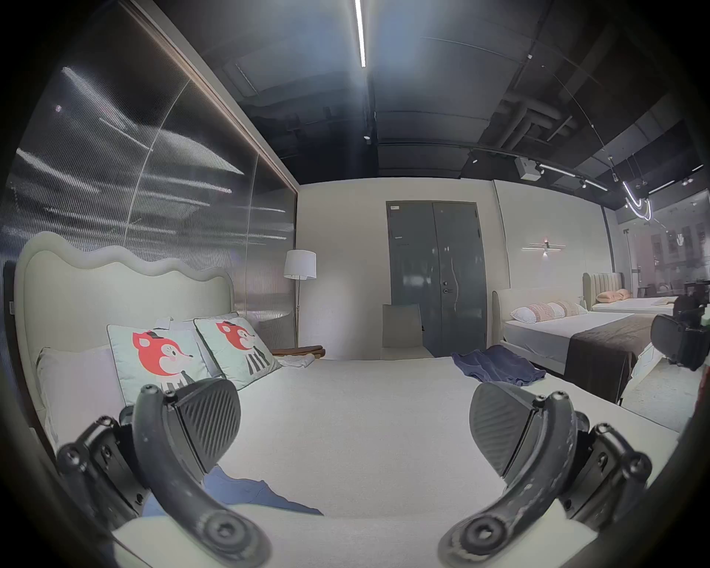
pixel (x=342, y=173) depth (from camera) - 3.11 metres
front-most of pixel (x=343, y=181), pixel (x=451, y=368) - pixel (x=451, y=368)
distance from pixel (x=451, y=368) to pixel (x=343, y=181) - 3.04 metres
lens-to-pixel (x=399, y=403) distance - 0.71 metres
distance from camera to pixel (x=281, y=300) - 2.53 metres
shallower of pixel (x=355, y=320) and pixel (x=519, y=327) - pixel (x=519, y=327)
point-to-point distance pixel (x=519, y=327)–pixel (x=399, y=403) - 2.30 metres
